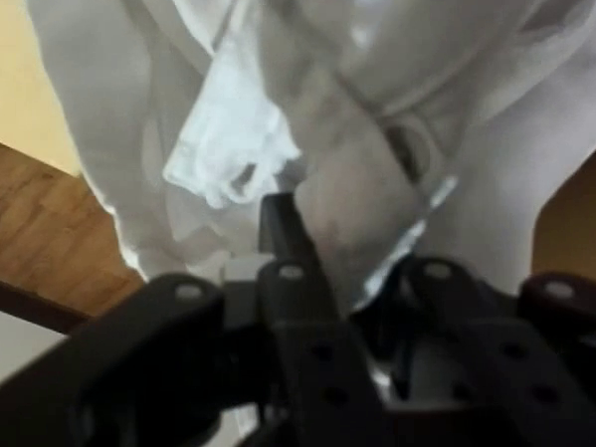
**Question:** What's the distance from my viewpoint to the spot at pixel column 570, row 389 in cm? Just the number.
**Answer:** 9.8

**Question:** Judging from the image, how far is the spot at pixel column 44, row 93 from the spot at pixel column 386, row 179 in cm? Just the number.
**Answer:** 102.6

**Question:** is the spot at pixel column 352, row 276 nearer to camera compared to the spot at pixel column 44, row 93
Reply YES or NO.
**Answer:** YES

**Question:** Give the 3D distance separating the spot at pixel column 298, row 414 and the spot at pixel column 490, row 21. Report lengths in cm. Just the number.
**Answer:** 10.1

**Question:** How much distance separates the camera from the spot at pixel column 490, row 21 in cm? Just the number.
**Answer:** 15.5

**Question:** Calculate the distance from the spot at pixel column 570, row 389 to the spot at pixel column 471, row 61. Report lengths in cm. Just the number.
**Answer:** 8.0

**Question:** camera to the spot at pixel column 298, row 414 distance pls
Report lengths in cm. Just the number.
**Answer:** 8.9

